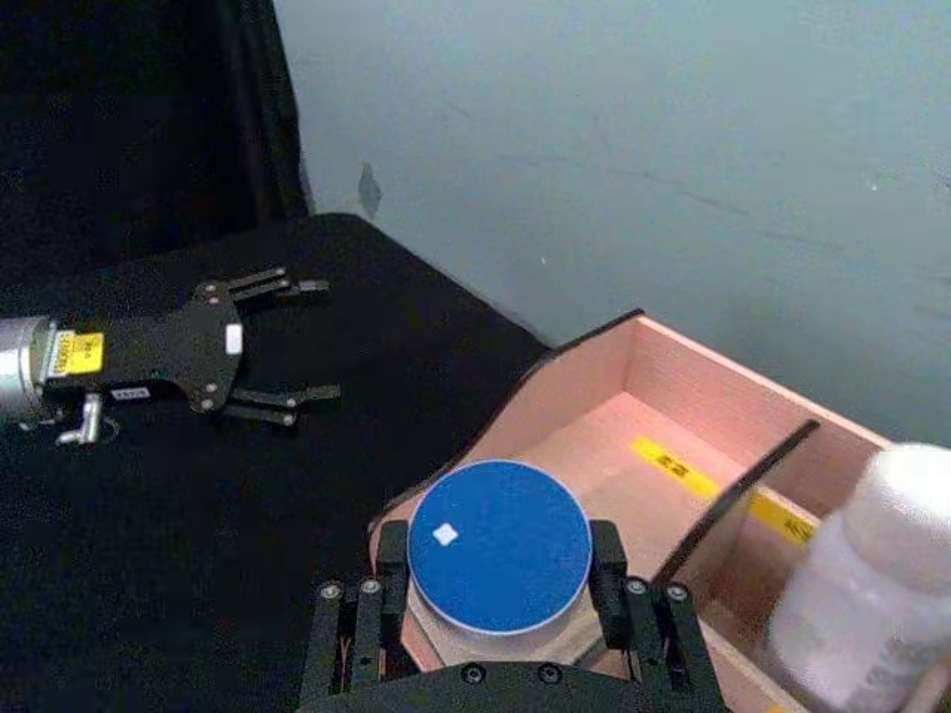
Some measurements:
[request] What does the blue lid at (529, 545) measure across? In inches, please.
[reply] ~1.8 inches
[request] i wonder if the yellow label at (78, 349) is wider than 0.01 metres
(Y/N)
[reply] Y
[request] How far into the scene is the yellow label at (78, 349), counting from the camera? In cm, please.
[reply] ~30.8 centimetres
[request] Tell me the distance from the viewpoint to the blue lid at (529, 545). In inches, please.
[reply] ~5.8 inches
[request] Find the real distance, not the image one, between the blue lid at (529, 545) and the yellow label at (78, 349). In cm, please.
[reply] ~28.0 centimetres
